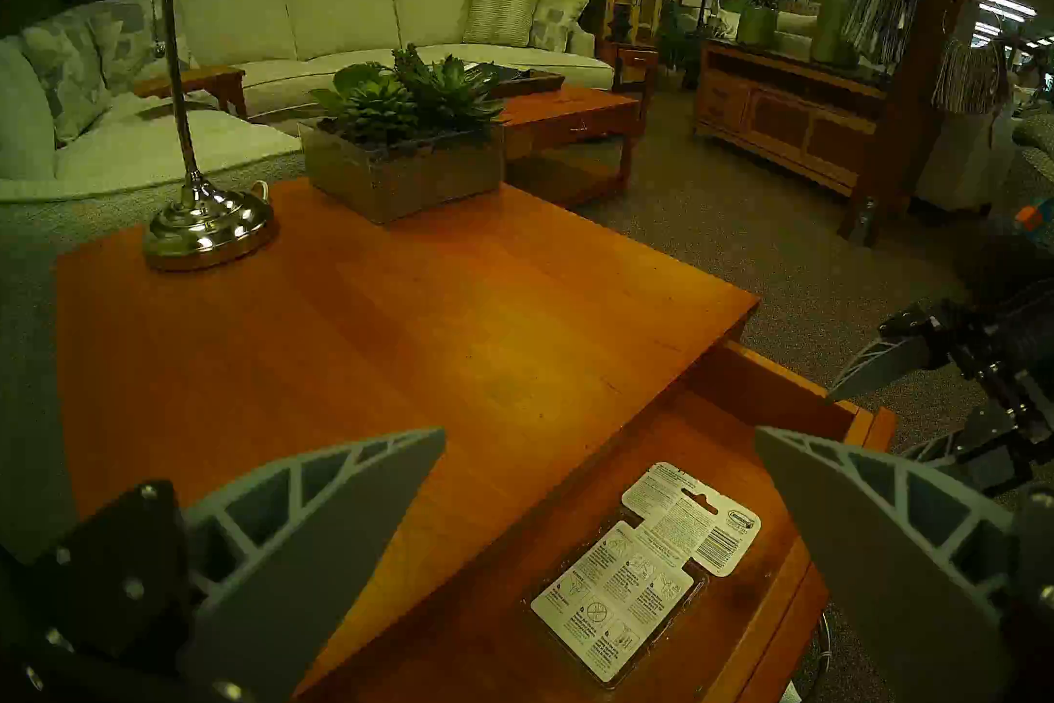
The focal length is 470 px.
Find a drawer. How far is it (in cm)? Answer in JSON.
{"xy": [722, 96], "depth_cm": 303.8}
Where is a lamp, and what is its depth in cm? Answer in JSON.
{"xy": [205, 226], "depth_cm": 43.1}
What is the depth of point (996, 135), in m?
2.219
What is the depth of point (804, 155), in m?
2.626
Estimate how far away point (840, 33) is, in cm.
235.1
